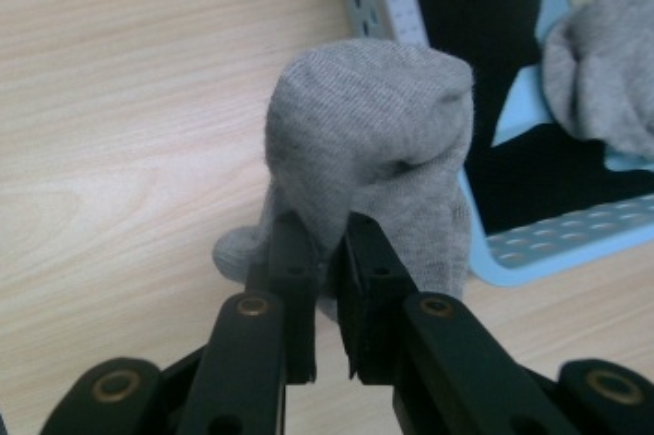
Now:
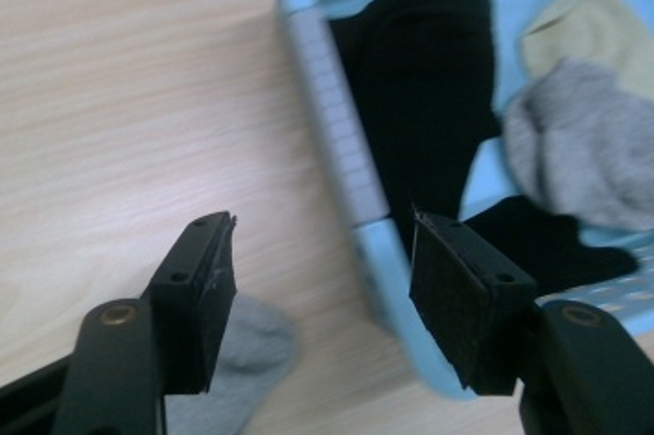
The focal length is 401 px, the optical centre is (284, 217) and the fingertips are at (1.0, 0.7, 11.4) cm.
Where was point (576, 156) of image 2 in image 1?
[611, 84]
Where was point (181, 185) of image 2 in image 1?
[231, 102]
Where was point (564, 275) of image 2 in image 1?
[592, 194]
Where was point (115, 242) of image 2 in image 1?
[169, 155]
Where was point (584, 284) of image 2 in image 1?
[611, 201]
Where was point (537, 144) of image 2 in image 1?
[573, 72]
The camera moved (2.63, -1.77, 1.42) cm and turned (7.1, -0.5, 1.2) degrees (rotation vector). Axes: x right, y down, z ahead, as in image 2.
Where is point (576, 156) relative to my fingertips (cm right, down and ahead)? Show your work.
Match in image 1: (611, 84)
Lens distortion: small
Corrected for the turn = (611, 84) rotated by (-7.1, 0.5, -1.2) degrees = (604, 130)
Parallax in x = 604 - 576 = 28 px
Pixels from centre = 604 - 284 = 320 px
Depth = (focal length * move right - pixels from centre * move ahead) / parallax = (401 * 2.63 - 320 * 1.42) / 28 = (1054.63 - 454.4) / 28 = 600.23 / 28 = 21.4 cm
Right of the camera ~ 15.8 cm
Down from the camera ~ -3.3 cm
From the fingertips = (right, down, depth) - fingertips = (15.8, -3.3, 21.4) - (1.0, 0.7, 11.4) = (14.8, -4.0, 10.0) cm
Is that point where the fingertips would close? no
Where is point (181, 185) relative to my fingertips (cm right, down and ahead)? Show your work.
Match in image 1: (231, 102)
Lens distortion: small
Corrected for the turn = (231, 102) rotated by (-7.1, 0.5, -1.2) degrees = (234, 155)
Parallax in x = 234 - 181 = 53 px
Pixels from centre = 234 - 284 = -50 px
Depth = (focal length * move right - pixels from centre * move ahead) / parallax = (401 * 2.63 - (-50) * 1.42) / 53 = (1054.63 - (-71)) / 53 = 1125.63 / 53 = 21.2 cm
Right of the camera = (x - centre x) * depth / focal length = (181 - 284) * 21.2 / 401 = -5.4 cm
Down from the camera = (y - centre y) * depth / focal length = (185 - 217) * 21.2 / 401 = -1.7 cm
From the fingertips = (right, down, depth) - fingertips = (-5.4, -1.7, 21.2) - (1.0, 0.7, 11.4) = (-6.4, -2.4, 9.8) cm
Is that point where the fingertips would close? no
